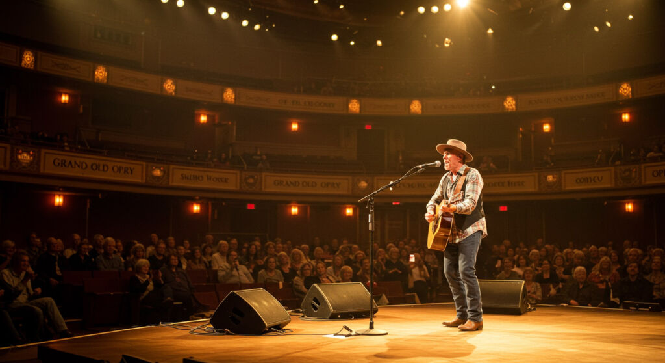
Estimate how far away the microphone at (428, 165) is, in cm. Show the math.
Edges: (416, 168), (441, 162)
True span across the line of sight ≈ 18.5 cm
Span in pixels = √((441 - 416)² + (168 - 162)²) = 26 px
Focal length ≈ 570 px
Depth = focal length · true span / span in pixels = 570 · 18.5 / 26 = 405.6 cm
